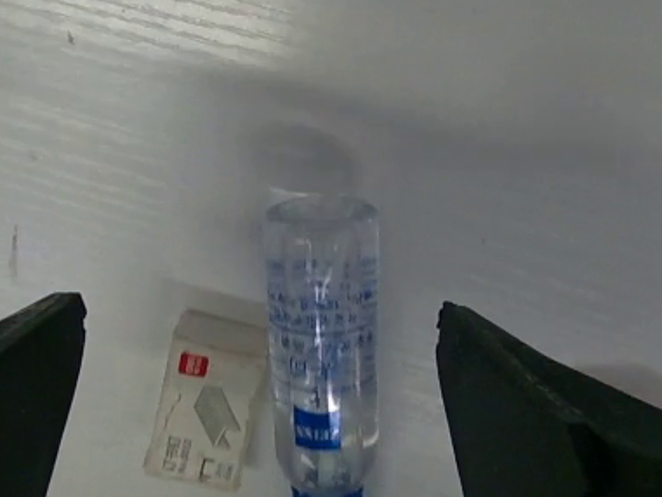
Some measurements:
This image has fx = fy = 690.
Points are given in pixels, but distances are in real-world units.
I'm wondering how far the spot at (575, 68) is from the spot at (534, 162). 2.8 cm
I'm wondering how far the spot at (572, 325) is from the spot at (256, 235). 10.3 cm
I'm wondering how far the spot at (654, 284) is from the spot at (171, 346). 14.9 cm
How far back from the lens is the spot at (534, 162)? 20.2 cm
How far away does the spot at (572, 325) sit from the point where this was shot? 21.9 cm
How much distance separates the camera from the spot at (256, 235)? 20.9 cm
